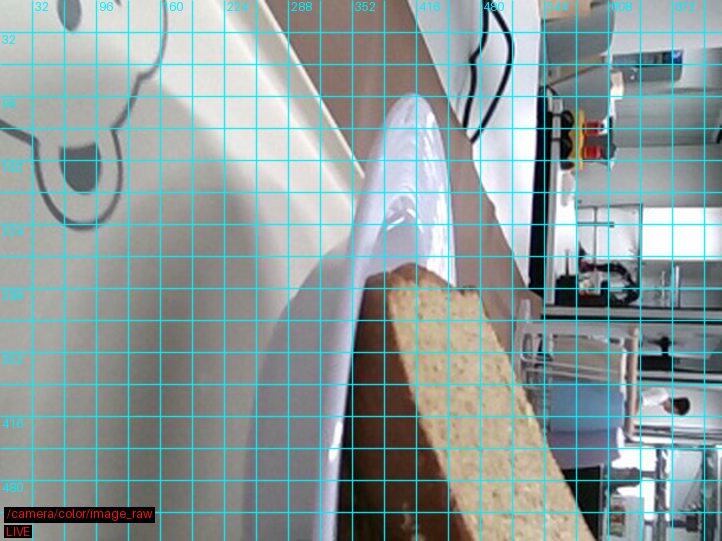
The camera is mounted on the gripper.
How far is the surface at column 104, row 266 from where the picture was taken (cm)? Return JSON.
{"answer_cm": 21.4}

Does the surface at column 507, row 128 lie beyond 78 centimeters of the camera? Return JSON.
{"answer": true}

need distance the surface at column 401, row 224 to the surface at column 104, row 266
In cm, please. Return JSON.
{"answer_cm": 8.7}

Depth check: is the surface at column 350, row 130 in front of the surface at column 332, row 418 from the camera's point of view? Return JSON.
{"answer": false}

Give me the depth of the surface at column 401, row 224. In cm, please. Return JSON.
{"answer_cm": 23.8}

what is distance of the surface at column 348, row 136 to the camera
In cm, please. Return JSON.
{"answer_cm": 41.5}

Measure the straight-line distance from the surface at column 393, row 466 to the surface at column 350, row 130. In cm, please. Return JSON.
{"answer_cm": 28.7}

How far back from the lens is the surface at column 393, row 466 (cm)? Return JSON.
{"answer_cm": 15.6}

